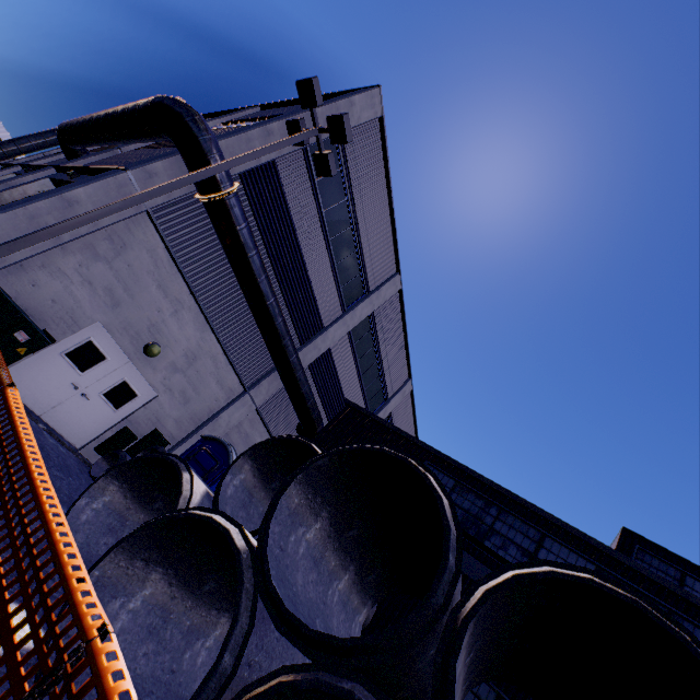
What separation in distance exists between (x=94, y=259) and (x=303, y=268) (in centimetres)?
691

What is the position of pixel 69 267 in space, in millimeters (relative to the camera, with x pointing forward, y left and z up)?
(8531, 6838, 2013)

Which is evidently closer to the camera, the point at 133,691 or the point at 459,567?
the point at 133,691

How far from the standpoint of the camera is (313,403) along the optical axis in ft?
48.6

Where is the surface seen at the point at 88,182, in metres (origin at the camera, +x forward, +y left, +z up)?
(8.18, 6.12, 3.92)

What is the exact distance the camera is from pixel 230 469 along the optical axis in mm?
6148

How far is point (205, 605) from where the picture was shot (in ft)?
16.8

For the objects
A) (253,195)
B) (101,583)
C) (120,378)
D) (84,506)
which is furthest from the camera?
(253,195)

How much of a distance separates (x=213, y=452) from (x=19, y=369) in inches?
201

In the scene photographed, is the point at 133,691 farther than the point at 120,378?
No

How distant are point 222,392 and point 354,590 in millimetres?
8629

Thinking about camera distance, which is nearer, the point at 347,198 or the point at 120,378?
the point at 120,378

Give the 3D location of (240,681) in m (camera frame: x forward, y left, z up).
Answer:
(2.93, 0.92, -2.77)

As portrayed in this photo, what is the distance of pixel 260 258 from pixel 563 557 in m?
11.8

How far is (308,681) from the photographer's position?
8.70ft

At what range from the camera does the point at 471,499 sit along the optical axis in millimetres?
10695

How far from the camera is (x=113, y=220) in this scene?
869 cm

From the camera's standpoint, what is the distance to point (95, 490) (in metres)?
5.66

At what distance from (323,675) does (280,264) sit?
1203 cm

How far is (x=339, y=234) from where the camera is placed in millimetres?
14906

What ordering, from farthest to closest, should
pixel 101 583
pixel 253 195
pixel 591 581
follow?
pixel 253 195 → pixel 101 583 → pixel 591 581

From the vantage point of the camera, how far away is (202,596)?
5000 millimetres

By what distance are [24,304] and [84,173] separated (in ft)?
17.8
